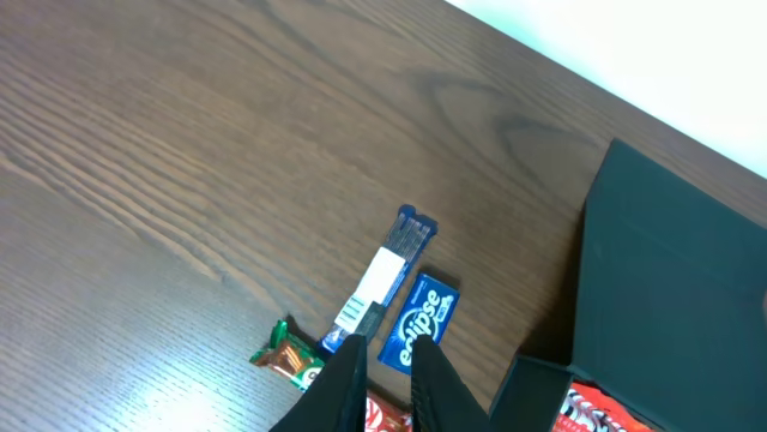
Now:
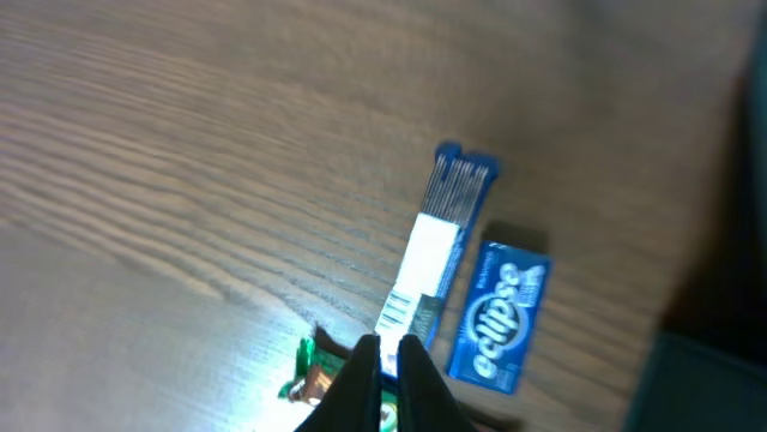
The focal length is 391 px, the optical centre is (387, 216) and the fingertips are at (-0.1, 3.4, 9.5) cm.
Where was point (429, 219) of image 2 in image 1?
[387, 251]
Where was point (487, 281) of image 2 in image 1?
[417, 300]
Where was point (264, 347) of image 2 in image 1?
[241, 324]
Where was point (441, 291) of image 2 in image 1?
[386, 301]
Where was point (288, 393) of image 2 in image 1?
[257, 360]
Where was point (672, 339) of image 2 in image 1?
[525, 359]
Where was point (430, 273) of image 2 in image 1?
[381, 287]
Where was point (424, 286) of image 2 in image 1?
[375, 296]
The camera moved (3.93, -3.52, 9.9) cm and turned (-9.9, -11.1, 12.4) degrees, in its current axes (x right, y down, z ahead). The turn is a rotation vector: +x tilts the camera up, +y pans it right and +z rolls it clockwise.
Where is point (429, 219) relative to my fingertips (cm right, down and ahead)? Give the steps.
In image 1: (387, 251)
Lens distortion: small
With the camera's turn undone = (387, 251) rotated by (9.9, 11.1, -12.4) degrees = (464, 174)
Disparity in y = 174 − 219 = -45 px
Pixels from centre = 174 − 216 = -42 px
Depth = (focal length × move down − pixels from centre × move ahead) ÷ disparity = (391 × (-3.52) − (-42) × 9.9) ÷ (-45) = (-1376.32 − (-415.8)) ÷ (-45) = -960.52 ÷ (-45) = 21.3 cm
Right of the camera = (x − centre x) × depth ÷ focal length = (429 − 387) × 21.3 ÷ 391 = 2.3 cm
Down from the camera = (y − centre y) × depth ÷ focal length = (219 − 216) × 21.3 ÷ 391 = 0.2 cm
Offset = (right, down, depth) − fingertips = (2.3, 0.2, 21.3) − (-0.1, 3.4, 9.5) = (2.4, -3.2, 11.8) cm
Between the fingers? no
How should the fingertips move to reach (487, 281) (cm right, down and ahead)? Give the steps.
In image 1: (417, 300)
Lens distortion: small
With the camera's turn undone = (417, 300) rotated by (9.9, 11.1, -12.4) degrees = (504, 217)
Disparity in y = 217 − 281 = -64 px
Pixels from centre = 217 − 216 = 1 px
Depth = (focal length × move down − pixels from centre × move ahead) ÷ disparity = (391 × (-3.52) − 1 × 9.9) ÷ (-64) = (-1376.32 − 9.9) ÷ (-64) = -1386.22 ÷ (-64) = 21.7 cm
Right of the camera = (x − centre x) × depth ÷ focal length = (487 − 387) × 21.7 ÷ 391 = 5.5 cm
Down from the camera = (y − centre y) × depth ÷ focal length = (281 − 216) × 21.7 ÷ 391 = 3.6 cm
Offset = (right, down, depth) − fingertips = (5.5, 3.6, 21.7) − (-0.1, 3.4, 9.5) = (5.6, 0.2, 12.2) cm
Between the fingers? no
